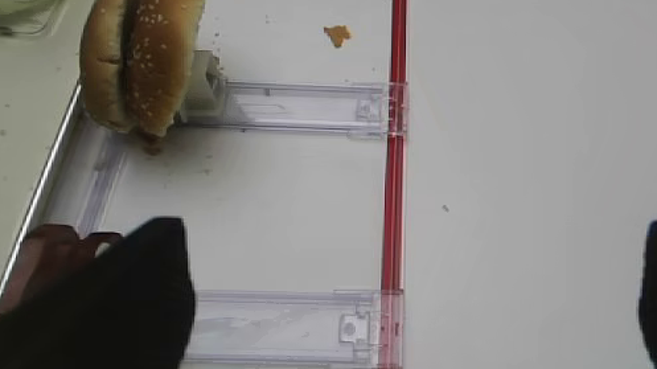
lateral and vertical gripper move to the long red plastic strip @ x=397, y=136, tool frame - left 0.4 in; down 3.9 in
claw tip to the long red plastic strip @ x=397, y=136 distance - 11.0 in
